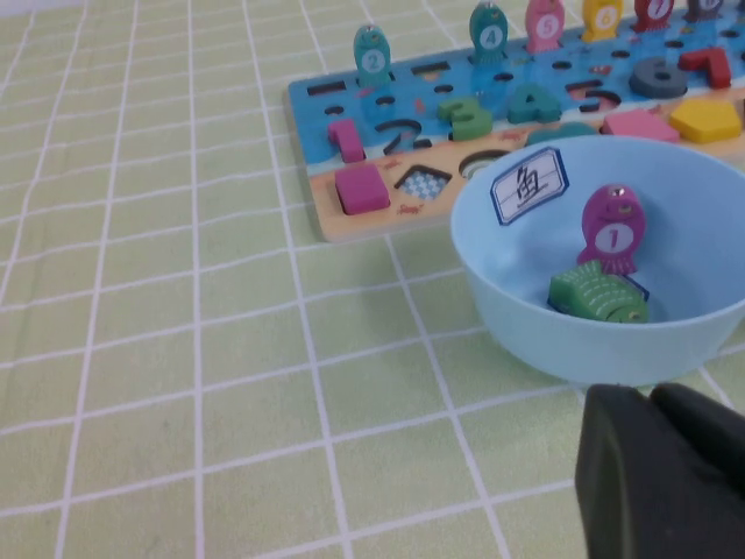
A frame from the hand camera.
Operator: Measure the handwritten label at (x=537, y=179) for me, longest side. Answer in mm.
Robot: 36 millimeters
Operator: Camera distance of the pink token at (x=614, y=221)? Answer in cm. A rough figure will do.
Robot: 29 centimeters
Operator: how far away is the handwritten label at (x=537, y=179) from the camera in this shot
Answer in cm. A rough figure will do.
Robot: 32 centimeters
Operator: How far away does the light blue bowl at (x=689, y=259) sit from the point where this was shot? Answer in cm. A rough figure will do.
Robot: 30 centimeters
